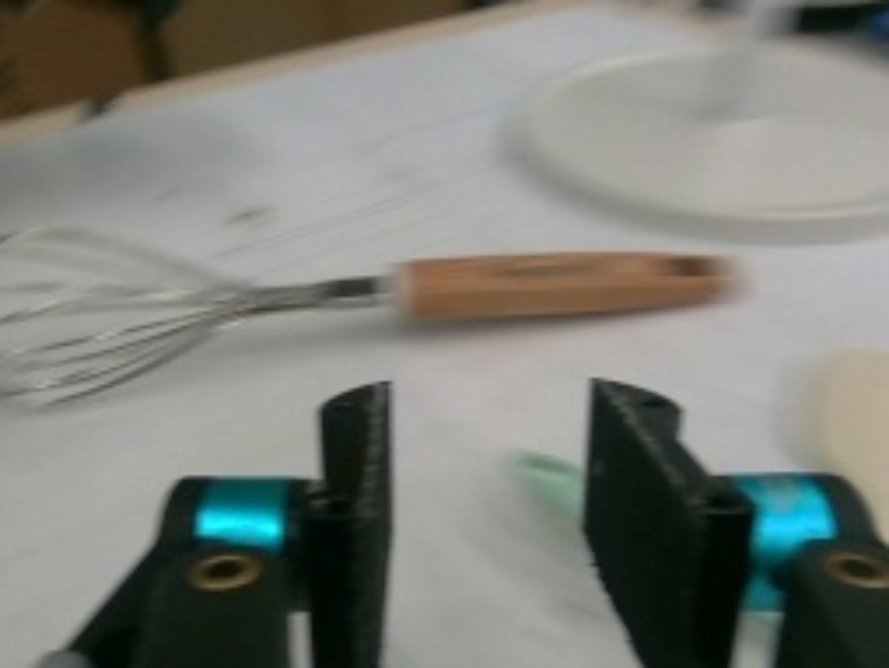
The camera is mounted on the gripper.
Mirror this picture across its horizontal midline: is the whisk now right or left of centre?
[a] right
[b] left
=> b
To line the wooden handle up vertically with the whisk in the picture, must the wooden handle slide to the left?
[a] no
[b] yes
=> b
